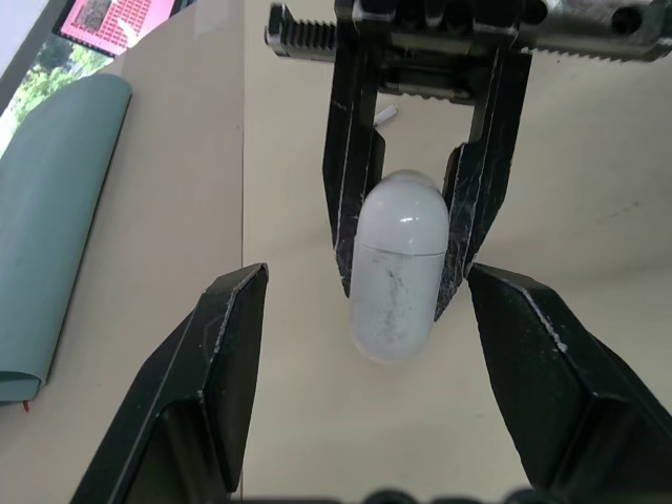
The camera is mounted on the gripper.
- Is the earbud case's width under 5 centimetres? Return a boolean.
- true
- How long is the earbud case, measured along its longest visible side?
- 4.9 centimetres
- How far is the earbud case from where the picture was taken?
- 9.5 centimetres
